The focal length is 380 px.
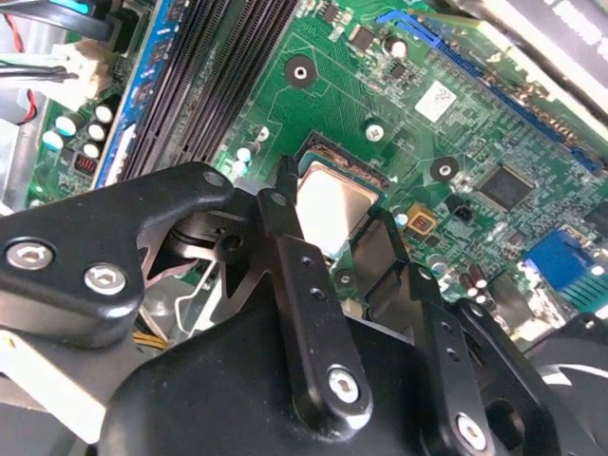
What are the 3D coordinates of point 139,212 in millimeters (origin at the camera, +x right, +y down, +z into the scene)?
(-37, -3, 84)

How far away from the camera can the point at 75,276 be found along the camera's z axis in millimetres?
64

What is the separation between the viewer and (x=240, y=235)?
109mm

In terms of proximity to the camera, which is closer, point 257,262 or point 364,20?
point 257,262

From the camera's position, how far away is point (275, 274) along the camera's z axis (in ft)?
0.285

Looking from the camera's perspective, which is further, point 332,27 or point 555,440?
point 332,27

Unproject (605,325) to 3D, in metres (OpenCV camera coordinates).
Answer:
(0.108, 0.036, 0.132)

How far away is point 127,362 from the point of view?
0.215 ft

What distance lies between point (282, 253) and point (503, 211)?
0.132m

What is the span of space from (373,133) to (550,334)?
106mm

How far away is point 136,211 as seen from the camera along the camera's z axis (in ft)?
0.276

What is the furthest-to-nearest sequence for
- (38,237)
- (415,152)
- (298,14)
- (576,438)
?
(415,152) → (298,14) → (576,438) → (38,237)

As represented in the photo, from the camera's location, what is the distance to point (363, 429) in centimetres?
6.6

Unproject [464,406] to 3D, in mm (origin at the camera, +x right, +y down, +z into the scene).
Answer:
(32, 36, 74)

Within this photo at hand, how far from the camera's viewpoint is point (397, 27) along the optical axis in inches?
5.28

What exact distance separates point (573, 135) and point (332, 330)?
0.308ft

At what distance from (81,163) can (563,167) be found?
20.9cm

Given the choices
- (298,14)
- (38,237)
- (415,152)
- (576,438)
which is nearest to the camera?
(38,237)

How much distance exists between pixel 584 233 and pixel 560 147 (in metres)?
0.050

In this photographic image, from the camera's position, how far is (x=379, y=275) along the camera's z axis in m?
0.132

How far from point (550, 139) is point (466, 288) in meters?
0.078

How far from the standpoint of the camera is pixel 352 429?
6.1 centimetres
